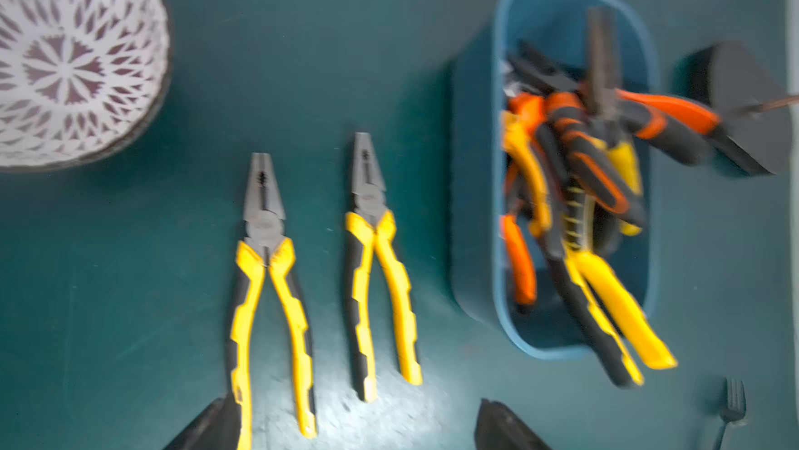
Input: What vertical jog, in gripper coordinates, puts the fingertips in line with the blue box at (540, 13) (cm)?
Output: 13.1 up
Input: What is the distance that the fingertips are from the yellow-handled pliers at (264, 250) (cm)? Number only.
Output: 12.3
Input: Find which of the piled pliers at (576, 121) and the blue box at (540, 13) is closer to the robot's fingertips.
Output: piled pliers
